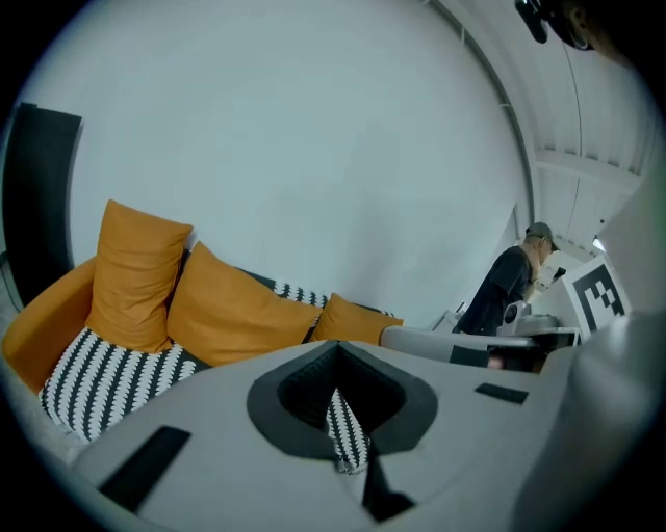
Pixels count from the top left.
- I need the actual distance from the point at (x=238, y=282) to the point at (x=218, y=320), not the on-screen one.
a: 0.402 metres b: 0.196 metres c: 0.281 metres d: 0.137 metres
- d
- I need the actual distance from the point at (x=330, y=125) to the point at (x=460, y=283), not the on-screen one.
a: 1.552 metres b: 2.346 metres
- a
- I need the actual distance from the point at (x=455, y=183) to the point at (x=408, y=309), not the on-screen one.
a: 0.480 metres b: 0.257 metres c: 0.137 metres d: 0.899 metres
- d
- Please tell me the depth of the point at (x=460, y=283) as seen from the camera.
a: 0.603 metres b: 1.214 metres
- b
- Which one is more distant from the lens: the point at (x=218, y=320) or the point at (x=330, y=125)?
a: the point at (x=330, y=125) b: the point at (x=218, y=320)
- a
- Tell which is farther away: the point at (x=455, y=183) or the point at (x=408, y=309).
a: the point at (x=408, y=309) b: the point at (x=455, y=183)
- a
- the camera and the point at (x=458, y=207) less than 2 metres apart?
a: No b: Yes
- b
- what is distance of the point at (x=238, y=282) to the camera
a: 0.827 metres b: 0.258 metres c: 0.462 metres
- c
